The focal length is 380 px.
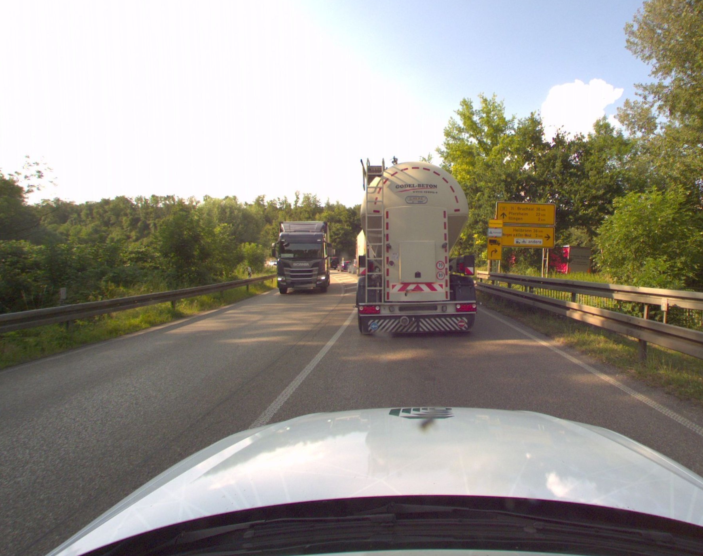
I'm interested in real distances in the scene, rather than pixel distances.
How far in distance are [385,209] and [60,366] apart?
6.03m

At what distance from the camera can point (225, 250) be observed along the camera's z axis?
939 inches

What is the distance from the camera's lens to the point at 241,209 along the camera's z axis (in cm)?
5077

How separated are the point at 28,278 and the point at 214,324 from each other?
51.0 feet

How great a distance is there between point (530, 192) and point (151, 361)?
2137 centimetres

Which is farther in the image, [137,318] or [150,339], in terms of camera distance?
[137,318]

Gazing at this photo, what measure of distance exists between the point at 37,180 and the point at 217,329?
1684 centimetres

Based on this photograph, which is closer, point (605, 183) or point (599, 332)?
point (599, 332)

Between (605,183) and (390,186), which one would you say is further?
(605,183)

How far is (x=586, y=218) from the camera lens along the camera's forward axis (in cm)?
2048

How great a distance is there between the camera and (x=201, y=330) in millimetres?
9900

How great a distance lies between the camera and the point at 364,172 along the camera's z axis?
8659 mm

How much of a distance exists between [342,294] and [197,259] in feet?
23.3

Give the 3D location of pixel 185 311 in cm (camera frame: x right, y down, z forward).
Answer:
(-518, 103, 1361)

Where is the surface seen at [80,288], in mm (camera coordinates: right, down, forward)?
(-10709, 342, 17738)

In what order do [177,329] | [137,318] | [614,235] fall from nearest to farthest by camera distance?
1. [177,329]
2. [137,318]
3. [614,235]

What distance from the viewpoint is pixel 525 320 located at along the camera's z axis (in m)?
9.08

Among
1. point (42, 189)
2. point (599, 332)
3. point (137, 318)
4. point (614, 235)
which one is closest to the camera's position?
point (599, 332)

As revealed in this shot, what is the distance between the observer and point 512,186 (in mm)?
21673

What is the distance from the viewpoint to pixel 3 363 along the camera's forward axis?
7.21 metres

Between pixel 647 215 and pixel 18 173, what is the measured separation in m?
27.5

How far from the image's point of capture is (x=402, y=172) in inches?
320

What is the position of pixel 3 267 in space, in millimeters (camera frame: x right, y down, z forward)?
(-13736, -480, 18195)
